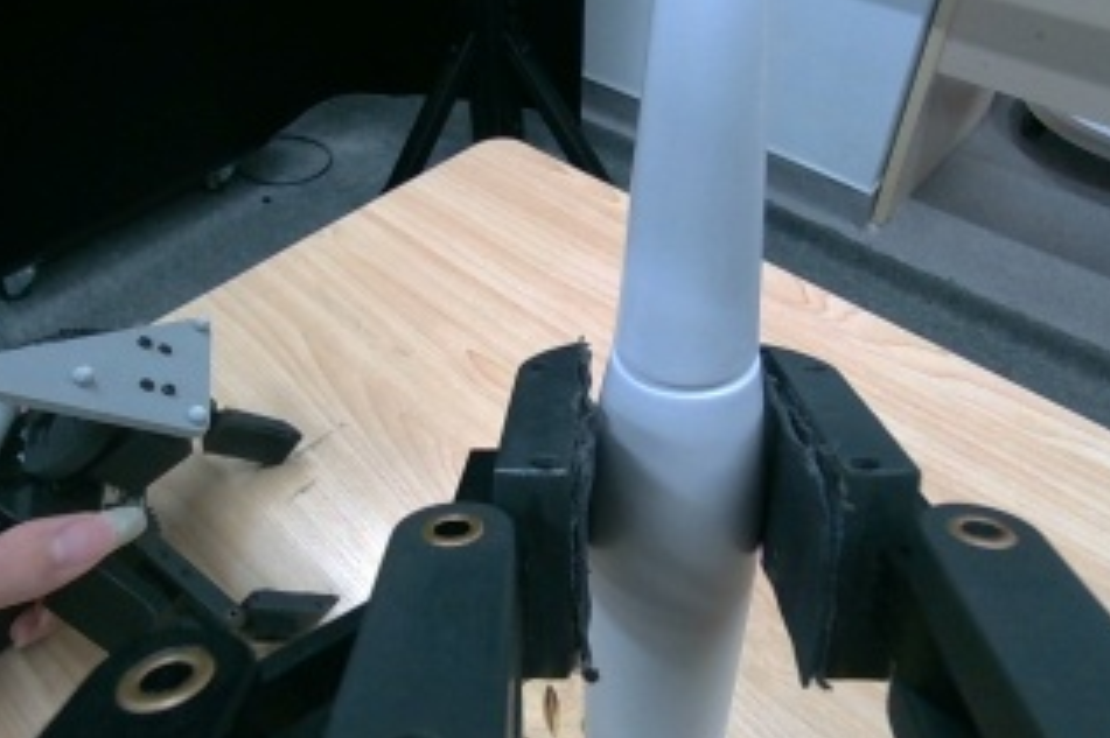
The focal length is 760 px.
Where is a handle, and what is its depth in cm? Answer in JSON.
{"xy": [688, 375], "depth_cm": 8.4}
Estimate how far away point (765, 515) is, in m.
0.096
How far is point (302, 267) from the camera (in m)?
0.486
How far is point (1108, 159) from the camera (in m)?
1.629
